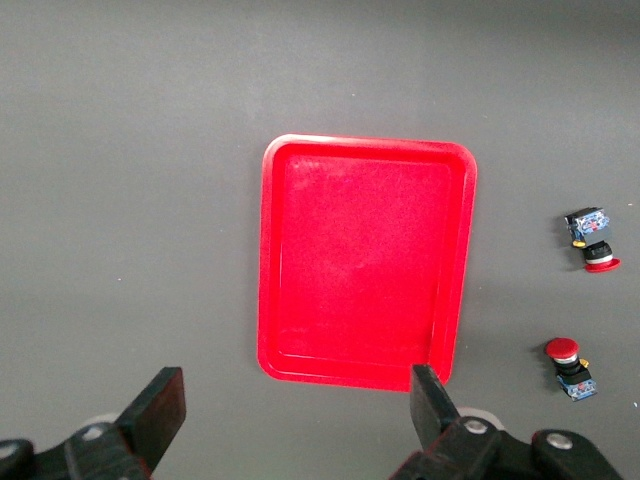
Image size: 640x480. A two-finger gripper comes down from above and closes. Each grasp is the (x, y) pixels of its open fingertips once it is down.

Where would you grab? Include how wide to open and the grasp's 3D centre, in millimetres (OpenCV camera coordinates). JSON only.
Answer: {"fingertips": [[543, 373], [594, 354]], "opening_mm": 71, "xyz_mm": [336, 164, 525]}

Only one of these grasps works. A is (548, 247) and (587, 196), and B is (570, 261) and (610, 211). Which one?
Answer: B

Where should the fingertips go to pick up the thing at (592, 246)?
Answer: [[562, 247], [611, 232]]

